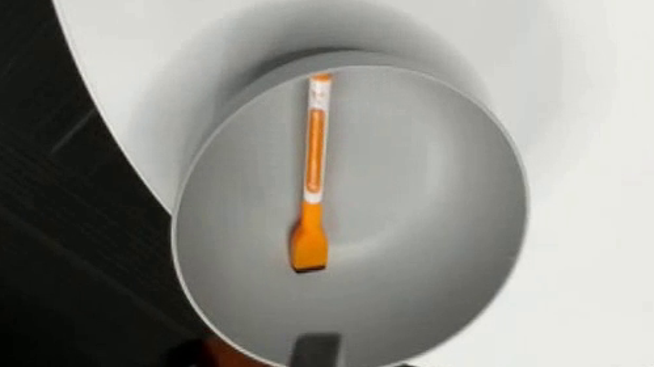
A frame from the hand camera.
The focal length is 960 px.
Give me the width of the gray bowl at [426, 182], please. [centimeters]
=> 16.5cm
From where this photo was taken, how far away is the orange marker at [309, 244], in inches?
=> 19.9in
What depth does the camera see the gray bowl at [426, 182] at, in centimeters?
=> 52.0cm
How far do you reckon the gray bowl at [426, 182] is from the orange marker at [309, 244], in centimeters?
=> 7.2cm
